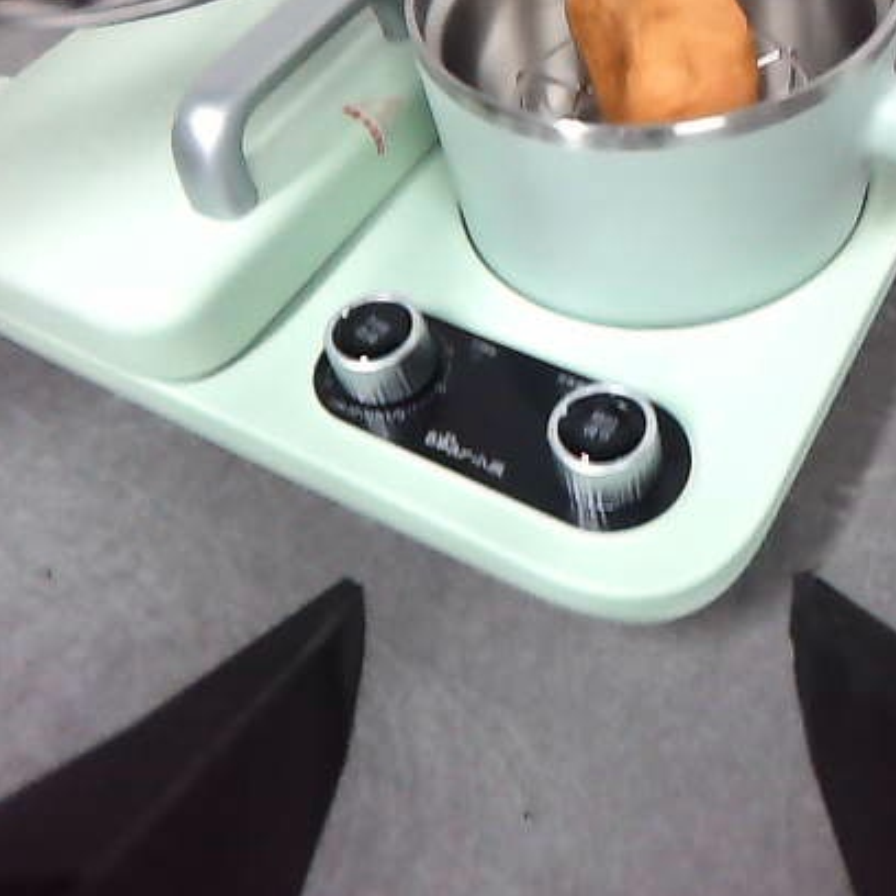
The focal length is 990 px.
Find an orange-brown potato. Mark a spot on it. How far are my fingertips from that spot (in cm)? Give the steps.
Where the fingertips would meet: at (579, 609), depth ≈ 12.3 cm
Orange-brown potato: at (657, 25), depth ≈ 30.5 cm
Forward = object depth - fingertip depth = 30.5 - 12.3 = 18.2 cm
Right of the fingertips ≈ 2.6 cm
Down from the fingertips ≈ -13.6 cm
Distance = sqrt(forward^2 + right^2 + down^2) = sqrt(18.2^2 + 2.6^2 + (-13.6)^2) = 22.9 cm
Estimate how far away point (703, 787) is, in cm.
30.0
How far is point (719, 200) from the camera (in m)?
0.293
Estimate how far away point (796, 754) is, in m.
0.303
